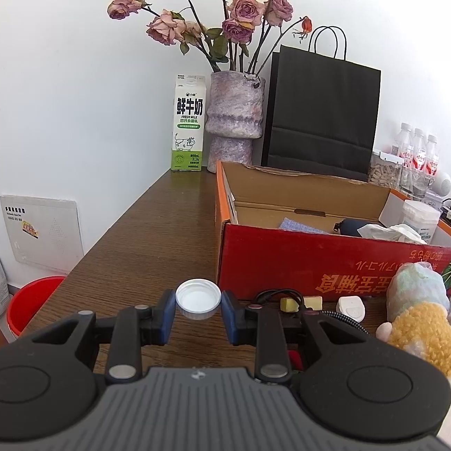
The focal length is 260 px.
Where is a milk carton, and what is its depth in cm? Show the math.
Position in the image: (188, 127)
Edge pixels: (173, 122), (204, 123)
Size in the image = sqrt((204 - 173)^2 + (123 - 122)^2) = 31 px
Physical size ≈ 7.0 cm
Depth = focal length * physical size / size in the image = 260 * 7.0 / 31 = 58.7 cm
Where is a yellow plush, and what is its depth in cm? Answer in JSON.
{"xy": [412, 326], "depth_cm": 12.3}
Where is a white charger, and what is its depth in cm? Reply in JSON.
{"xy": [350, 306], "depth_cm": 18.8}
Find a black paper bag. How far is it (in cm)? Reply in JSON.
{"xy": [323, 111], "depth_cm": 48.3}
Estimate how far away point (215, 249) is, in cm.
29.1
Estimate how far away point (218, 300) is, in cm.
14.0
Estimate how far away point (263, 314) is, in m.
0.10
